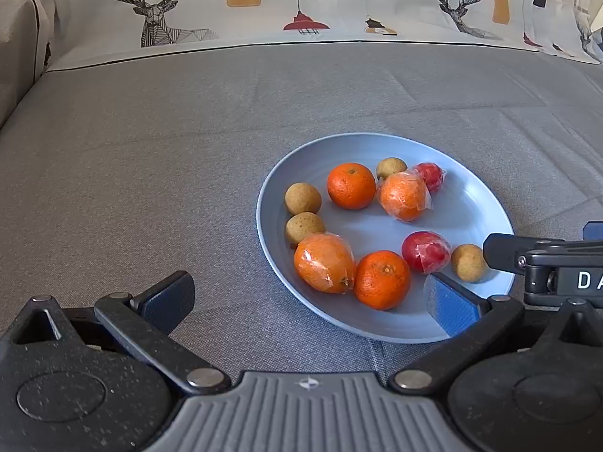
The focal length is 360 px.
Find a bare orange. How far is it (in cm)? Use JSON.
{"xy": [383, 274], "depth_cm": 20.8}
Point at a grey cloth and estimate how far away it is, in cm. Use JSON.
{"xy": [127, 174], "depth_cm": 28.6}
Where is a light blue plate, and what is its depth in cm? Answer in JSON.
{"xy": [465, 212], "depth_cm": 28.5}
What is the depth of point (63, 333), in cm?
6.5
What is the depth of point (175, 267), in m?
0.228
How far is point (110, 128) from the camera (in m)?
0.327
